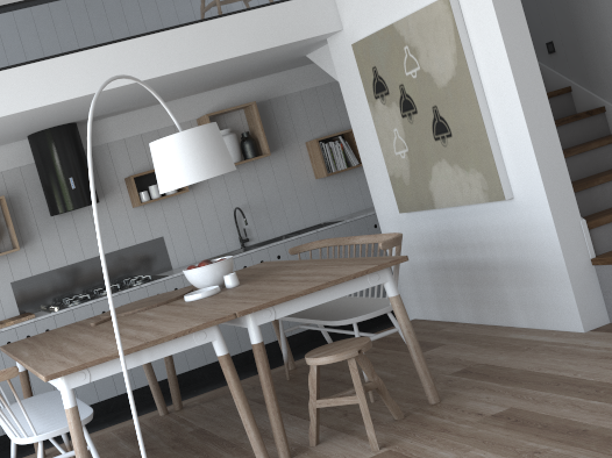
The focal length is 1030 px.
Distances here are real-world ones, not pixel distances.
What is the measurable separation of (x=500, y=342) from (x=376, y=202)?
1.83 m

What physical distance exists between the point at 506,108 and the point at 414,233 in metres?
1.58

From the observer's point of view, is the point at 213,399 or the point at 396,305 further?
the point at 213,399

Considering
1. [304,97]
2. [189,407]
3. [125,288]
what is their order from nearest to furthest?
[189,407] → [125,288] → [304,97]

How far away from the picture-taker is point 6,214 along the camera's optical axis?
7.99 metres

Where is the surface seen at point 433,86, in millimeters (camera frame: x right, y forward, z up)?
(766, 6384, 870)

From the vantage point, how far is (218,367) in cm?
826

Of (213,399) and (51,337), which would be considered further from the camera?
(213,399)

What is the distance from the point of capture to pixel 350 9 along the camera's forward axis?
7.16 m

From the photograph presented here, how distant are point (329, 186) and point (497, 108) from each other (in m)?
3.48

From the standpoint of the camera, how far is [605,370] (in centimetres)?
500

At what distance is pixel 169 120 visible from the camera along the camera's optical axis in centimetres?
879

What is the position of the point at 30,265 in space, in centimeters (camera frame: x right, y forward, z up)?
(-226, 828, -30)

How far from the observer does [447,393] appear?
5.34 meters

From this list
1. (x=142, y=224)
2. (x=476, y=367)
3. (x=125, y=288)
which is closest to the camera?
(x=476, y=367)

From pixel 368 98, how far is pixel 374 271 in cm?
237

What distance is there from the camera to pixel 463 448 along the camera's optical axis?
440cm

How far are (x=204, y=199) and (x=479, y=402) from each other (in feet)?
14.3

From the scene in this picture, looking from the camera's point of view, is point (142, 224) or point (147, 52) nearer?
point (147, 52)

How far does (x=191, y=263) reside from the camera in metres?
8.80

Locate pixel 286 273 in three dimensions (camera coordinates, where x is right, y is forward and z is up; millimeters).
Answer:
(-112, 5868, -255)

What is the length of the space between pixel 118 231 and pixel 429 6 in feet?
11.8

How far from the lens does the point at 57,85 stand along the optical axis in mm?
6545
